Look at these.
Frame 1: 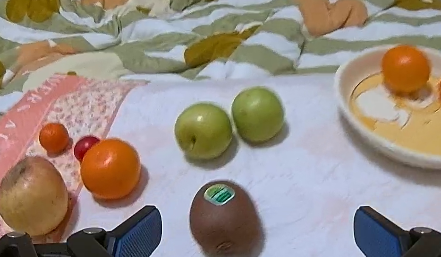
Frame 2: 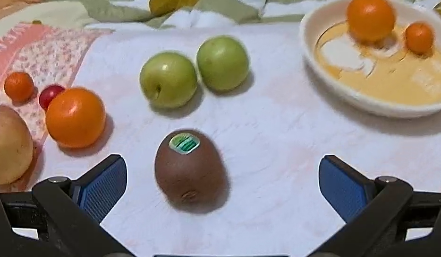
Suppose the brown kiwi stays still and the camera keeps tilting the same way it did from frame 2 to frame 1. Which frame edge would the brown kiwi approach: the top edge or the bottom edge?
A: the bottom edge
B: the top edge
A
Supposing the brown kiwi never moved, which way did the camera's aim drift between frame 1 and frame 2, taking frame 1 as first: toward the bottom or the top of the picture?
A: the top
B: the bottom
B
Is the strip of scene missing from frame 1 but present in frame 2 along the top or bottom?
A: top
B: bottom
B
